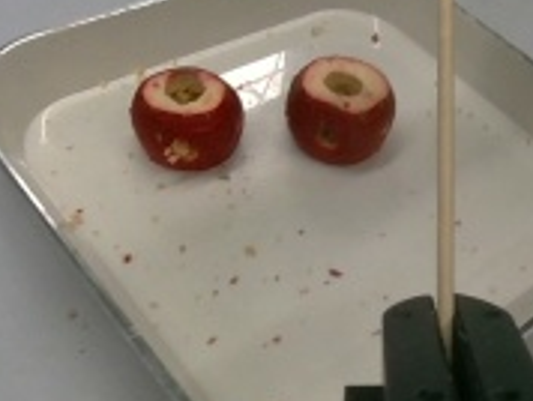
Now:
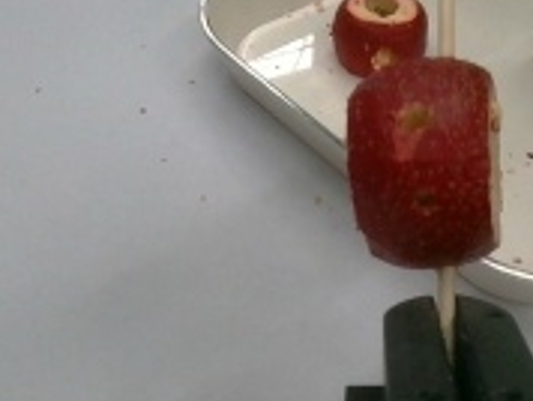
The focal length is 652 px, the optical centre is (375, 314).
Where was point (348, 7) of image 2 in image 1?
[145, 90]
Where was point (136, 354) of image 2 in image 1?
out of view
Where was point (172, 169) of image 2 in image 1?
out of view
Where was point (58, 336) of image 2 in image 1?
out of view
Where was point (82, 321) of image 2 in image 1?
out of view
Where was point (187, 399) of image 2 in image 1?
out of view
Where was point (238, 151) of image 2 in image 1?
out of view
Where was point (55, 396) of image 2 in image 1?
out of view
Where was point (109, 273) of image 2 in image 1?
out of view
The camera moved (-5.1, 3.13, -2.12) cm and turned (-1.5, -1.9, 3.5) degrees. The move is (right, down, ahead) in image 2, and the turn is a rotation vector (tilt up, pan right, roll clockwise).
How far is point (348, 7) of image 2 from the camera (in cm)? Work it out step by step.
In image 1: (145, 90)
Lens distortion: small
With the camera's turn undone = (145, 90) rotated by (1.5, 1.9, -3.5) degrees = (153, 87)
Parallax in x = 153 - 348 = -195 px
Pixels from centre = 153 - 375 = -222 px
Depth = (focal length * move right - pixels from centre * move ahead) / parallax = (652 * (-5.1) - (-222) * (-2.12)) / (-195) = (-3325.2 - 470.64) / (-195) = -3795.84 / (-195) = 19.5 cm
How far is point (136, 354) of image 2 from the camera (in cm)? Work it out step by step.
In image 1: out of view, so can't triangulate
Depth by eye ≈ 14.7 cm
